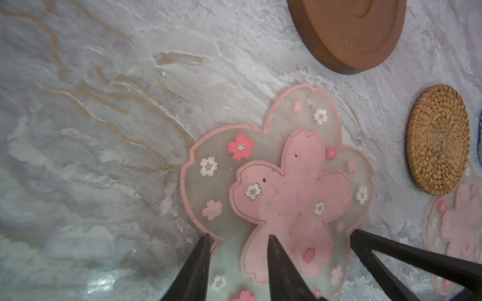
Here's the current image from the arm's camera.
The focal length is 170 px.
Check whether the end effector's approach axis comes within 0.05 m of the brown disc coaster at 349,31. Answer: no
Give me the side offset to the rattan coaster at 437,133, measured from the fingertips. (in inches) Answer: right 7.9 in
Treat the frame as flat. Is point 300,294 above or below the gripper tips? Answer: below
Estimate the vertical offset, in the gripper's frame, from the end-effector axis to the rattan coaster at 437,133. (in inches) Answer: up 0.9 in
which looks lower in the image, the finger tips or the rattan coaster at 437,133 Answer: the finger tips
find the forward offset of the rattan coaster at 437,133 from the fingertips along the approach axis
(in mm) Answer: 97 mm
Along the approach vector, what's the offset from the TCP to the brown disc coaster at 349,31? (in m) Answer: 0.078 m
